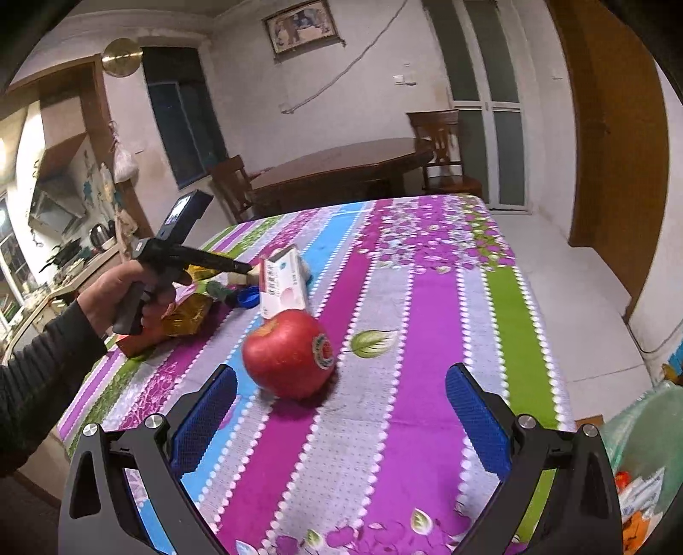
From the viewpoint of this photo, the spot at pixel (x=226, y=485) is 14.7 centimeters away.
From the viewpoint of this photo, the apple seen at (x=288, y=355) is 18.1 centimeters away.
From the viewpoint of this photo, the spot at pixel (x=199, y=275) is 46.0 centimeters away.
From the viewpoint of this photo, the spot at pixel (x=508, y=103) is 136.9 centimeters away.
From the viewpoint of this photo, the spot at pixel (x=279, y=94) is 171.5 centimeters away.
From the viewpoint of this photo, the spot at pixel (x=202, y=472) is 15.7 centimeters away.
